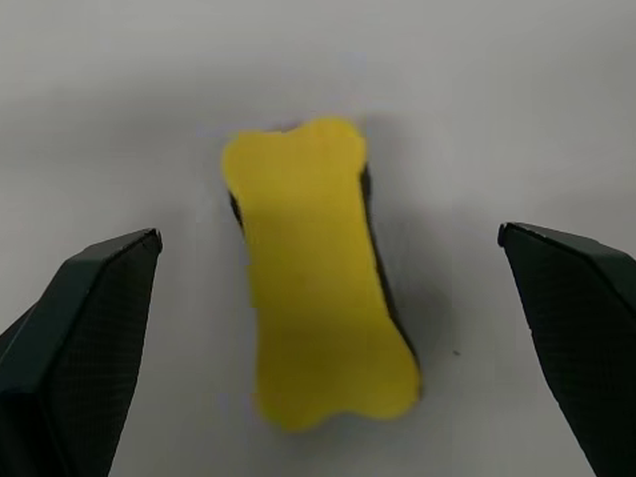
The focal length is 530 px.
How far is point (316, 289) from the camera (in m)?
0.108
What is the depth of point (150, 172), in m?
0.142
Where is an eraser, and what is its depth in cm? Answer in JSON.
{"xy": [318, 276], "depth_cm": 10.9}
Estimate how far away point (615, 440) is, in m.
0.070
